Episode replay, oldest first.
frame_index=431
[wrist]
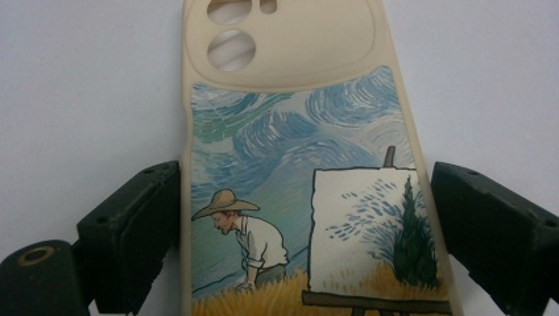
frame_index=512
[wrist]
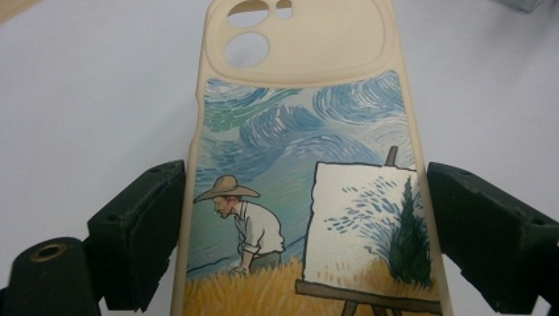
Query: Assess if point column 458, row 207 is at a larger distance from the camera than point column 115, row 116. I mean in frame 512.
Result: no
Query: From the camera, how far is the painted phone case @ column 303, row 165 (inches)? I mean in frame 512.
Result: 3.4 in
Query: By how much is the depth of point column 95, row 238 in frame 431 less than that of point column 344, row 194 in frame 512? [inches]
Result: 0.9 in
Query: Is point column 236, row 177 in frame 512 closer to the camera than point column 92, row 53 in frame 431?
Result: yes
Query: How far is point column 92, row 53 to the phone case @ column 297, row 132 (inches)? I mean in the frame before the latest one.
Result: 4.2 in
